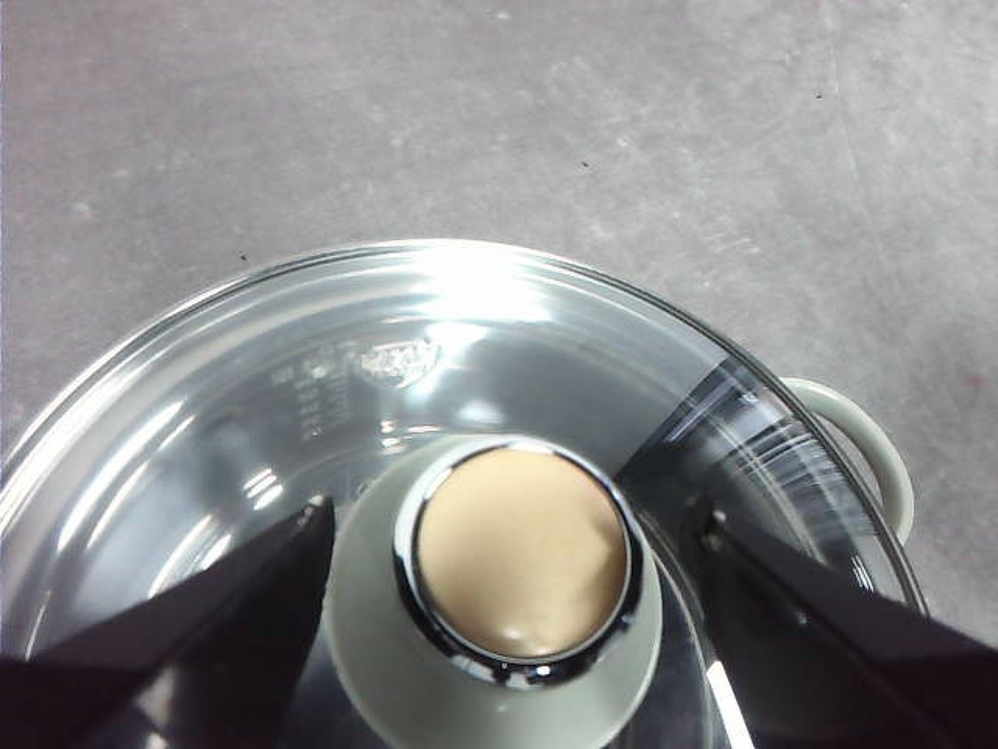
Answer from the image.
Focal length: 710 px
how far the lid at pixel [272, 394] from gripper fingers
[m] The gap is 0.110 meters.
